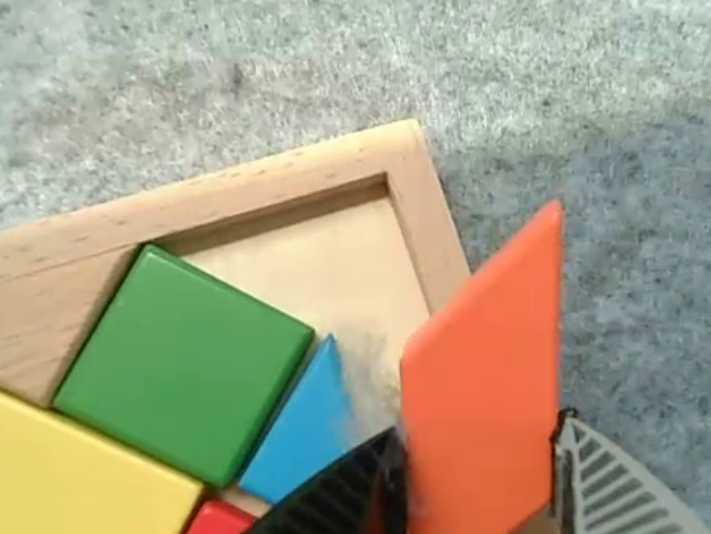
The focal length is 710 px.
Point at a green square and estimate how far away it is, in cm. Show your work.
Location: (182, 370)
Edges: (98, 324), (269, 412)
Size in pixels = √((269 − 98)² + (412 − 324)²) = 192 px
Physical size ≈ 3.5 cm
Depth = focal length × physical size ÷ size in pixels = 710 × 3.5 ÷ 192 = 12.9 cm
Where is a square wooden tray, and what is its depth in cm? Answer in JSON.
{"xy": [334, 231], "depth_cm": 14.8}
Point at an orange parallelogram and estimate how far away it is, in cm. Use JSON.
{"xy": [477, 367], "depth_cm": 12.2}
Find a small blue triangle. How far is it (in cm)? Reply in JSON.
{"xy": [308, 436], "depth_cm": 13.7}
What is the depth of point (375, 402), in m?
0.146
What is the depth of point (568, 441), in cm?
11.7
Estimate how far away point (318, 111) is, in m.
0.152
